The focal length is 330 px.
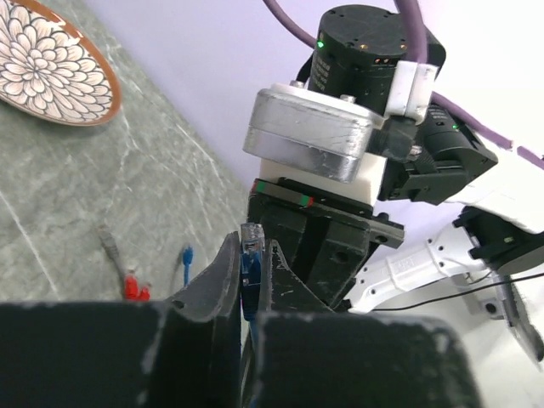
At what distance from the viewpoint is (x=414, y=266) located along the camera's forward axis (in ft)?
1.557

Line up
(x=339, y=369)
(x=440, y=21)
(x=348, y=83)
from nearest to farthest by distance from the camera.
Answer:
(x=339, y=369)
(x=348, y=83)
(x=440, y=21)

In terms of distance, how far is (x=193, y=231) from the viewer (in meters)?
0.538

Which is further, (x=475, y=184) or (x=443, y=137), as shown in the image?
(x=475, y=184)

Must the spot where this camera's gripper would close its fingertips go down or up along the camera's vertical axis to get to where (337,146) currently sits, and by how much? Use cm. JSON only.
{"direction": "up", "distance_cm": 3.8}

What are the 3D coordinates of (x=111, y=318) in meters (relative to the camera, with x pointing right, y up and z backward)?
(-0.016, -0.011, -0.033)

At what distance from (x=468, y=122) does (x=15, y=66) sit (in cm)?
51.1

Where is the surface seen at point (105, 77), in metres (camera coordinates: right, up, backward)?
(-0.251, 0.196, -0.502)

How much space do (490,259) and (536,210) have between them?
0.329ft

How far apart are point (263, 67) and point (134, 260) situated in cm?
44.0

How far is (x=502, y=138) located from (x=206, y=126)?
0.568 meters

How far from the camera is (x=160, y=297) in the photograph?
426 millimetres

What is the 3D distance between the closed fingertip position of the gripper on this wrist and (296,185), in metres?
0.039

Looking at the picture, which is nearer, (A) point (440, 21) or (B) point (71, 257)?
(B) point (71, 257)

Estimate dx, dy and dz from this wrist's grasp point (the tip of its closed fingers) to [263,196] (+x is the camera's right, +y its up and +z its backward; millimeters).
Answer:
(2, 22, -14)

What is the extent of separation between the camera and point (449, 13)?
54.7 cm

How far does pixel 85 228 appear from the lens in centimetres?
39.0

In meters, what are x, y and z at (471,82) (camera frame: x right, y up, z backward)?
(0.364, 0.224, -0.598)

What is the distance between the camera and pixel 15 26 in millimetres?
434

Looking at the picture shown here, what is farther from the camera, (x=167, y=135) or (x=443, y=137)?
(x=167, y=135)

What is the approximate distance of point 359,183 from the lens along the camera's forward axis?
0.522 feet

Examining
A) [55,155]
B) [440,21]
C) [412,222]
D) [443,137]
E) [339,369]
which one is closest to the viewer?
[339,369]

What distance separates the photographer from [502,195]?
305 mm

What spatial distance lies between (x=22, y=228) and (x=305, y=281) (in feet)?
1.036

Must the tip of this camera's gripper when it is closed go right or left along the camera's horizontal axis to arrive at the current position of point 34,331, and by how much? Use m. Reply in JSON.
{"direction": "left", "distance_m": 0.017}

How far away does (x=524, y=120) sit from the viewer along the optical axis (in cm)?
61.6

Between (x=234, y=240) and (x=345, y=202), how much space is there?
0.204 ft
